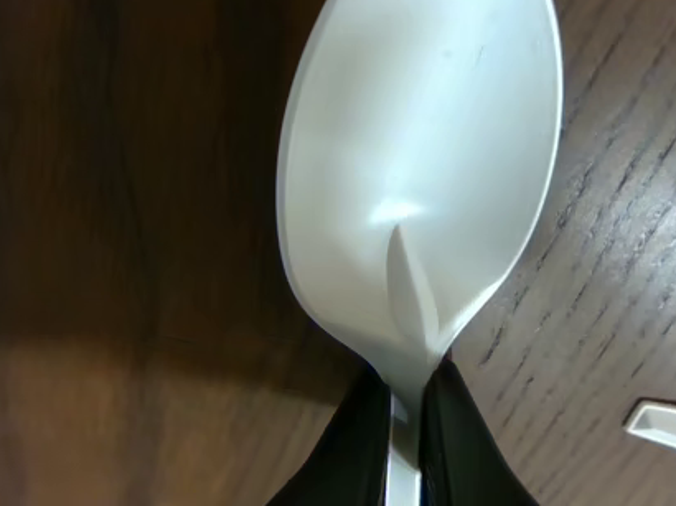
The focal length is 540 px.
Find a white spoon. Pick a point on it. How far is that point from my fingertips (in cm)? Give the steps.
Where the fingertips would meet: pixel (401, 403), depth ≈ 9.5 cm
White spoon: pixel (424, 119), depth ≈ 7.2 cm
Forward = object depth − fingertip depth = 7.2 − 9.5 = -2.3 cm
Right of the fingertips ≈ 0.3 cm
Down from the fingertips ≈ -4.7 cm
Total distance = √(forward² + right² + down²) = √((-2.3)² + 0.3² + (-4.7)²) = 5.2 cm
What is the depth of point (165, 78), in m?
0.072
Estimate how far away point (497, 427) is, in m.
0.101
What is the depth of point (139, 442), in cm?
10.0
